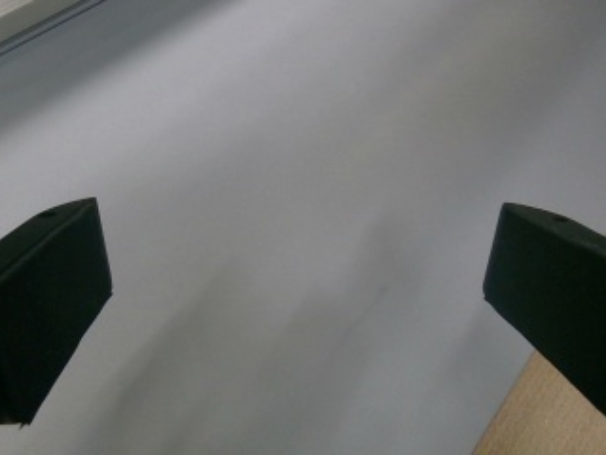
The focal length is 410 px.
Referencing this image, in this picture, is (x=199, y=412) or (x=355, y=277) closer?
(x=199, y=412)

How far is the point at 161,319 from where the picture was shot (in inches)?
4.87

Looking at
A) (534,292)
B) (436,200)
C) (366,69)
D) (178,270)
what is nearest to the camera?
(534,292)

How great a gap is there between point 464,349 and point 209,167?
10.7cm

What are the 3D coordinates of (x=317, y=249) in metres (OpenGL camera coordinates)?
(0.004, -0.007, -0.141)

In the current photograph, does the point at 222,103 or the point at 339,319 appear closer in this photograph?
the point at 339,319

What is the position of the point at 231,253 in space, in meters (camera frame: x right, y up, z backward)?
(-0.024, -0.009, -0.137)

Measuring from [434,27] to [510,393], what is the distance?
17.0cm

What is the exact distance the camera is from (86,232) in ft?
0.265

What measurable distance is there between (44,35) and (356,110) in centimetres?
15.2

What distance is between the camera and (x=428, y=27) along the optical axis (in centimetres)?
20.9

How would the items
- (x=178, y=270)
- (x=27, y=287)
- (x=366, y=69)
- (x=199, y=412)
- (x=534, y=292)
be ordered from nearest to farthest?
(x=27, y=287), (x=534, y=292), (x=199, y=412), (x=178, y=270), (x=366, y=69)

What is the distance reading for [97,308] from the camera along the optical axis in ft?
0.281

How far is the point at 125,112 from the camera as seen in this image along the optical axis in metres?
0.165

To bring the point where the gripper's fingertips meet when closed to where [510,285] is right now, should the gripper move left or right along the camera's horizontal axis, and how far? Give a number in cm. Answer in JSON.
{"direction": "right", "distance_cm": 4.4}

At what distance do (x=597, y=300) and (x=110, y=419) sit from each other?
115 millimetres

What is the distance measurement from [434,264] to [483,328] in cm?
2.5

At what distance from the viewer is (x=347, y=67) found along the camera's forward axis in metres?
0.189

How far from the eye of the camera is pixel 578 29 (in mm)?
217

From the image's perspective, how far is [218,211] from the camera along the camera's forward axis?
0.145 meters

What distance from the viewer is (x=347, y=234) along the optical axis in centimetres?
14.5

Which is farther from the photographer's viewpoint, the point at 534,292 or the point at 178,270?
the point at 178,270

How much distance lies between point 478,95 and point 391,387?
0.438ft

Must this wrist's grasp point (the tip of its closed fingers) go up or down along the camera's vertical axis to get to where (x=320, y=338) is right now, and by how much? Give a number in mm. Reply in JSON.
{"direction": "down", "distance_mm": 32}

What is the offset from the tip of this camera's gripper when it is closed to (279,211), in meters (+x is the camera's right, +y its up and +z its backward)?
(-0.009, 0.008, -0.035)

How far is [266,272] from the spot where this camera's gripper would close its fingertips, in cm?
2.9

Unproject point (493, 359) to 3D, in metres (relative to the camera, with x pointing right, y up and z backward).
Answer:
(0.057, -0.039, -0.127)
